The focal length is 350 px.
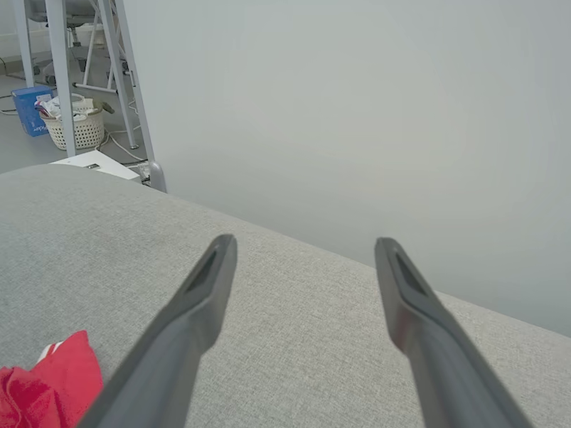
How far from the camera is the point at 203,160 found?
78.1 centimetres

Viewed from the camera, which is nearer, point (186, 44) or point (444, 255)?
point (444, 255)

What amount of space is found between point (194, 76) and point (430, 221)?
1.660 ft

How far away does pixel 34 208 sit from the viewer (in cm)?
47.6

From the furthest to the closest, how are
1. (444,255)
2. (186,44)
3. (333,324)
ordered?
(186,44), (444,255), (333,324)

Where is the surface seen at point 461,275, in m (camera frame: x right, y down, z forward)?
(0.282, 0.099, 0.556)

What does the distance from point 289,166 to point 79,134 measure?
1218 millimetres

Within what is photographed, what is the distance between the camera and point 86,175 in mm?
588

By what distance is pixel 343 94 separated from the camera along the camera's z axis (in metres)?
0.53

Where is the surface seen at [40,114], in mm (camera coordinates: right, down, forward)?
(-1078, -441, 1533)

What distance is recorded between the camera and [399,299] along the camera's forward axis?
0.08 metres

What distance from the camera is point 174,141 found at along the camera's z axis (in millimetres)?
808

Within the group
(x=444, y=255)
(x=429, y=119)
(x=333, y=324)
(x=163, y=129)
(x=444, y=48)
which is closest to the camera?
(x=333, y=324)

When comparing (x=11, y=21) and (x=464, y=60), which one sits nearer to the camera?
(x=464, y=60)

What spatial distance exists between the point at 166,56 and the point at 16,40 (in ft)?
9.82

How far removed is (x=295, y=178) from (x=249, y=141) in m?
0.12

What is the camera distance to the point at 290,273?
0.39 metres

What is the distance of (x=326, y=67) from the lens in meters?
0.52

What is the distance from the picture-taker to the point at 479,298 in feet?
1.82

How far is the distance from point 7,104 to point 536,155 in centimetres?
283.4

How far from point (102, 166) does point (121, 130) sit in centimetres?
78.7

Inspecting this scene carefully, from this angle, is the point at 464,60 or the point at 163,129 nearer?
the point at 464,60

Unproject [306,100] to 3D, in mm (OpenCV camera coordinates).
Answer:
(34, -183, 564)
